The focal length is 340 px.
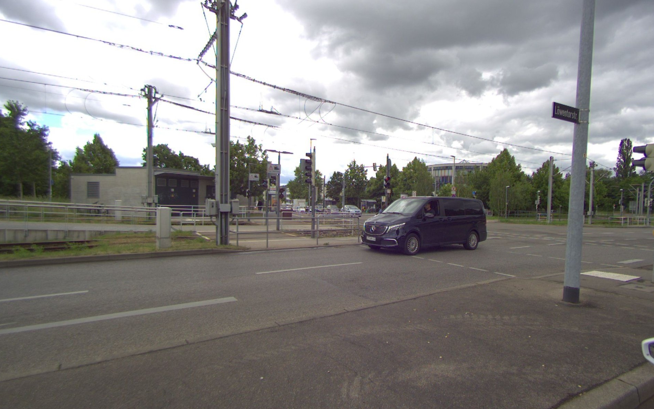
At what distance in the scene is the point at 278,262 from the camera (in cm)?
840

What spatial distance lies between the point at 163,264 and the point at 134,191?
2260cm

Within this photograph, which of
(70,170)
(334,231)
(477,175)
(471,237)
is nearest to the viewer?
(471,237)

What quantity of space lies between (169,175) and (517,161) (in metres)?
62.4

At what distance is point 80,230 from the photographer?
45.5 ft

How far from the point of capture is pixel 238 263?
27.3ft

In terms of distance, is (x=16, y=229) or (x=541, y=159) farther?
(x=541, y=159)

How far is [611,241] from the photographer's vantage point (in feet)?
51.3

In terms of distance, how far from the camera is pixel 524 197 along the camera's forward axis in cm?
6531

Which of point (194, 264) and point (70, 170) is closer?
point (194, 264)

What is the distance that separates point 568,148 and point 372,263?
4.72 m

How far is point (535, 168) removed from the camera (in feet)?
222

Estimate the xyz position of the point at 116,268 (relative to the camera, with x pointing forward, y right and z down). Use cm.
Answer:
(736, -456, 132)

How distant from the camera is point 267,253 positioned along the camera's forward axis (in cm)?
984

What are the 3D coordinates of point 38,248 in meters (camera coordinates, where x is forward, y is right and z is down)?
(9.85, -8.32, 1.23)

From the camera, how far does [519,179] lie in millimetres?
58637

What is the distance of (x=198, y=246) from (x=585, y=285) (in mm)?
9434

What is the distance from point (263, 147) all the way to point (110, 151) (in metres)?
22.0

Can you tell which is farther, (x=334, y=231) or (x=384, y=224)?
(x=334, y=231)

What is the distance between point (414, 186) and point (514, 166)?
20.8 m

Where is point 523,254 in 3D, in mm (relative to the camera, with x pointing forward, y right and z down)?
(10542, 6160, 1512)

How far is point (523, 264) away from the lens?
29.0ft

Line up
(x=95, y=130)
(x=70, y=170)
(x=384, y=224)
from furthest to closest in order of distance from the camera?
(x=95, y=130)
(x=70, y=170)
(x=384, y=224)
